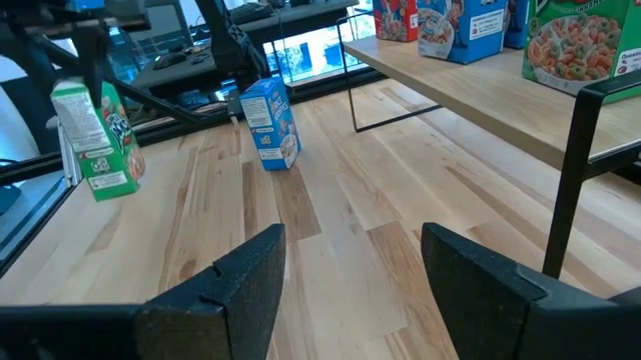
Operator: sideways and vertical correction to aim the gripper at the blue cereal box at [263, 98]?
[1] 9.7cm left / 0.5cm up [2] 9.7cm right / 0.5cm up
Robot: 1
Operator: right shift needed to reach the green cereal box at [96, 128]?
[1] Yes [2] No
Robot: 2
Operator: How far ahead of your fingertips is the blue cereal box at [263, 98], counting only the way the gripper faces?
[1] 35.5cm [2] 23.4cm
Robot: 1
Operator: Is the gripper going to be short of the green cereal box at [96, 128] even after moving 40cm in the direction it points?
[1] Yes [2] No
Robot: 2
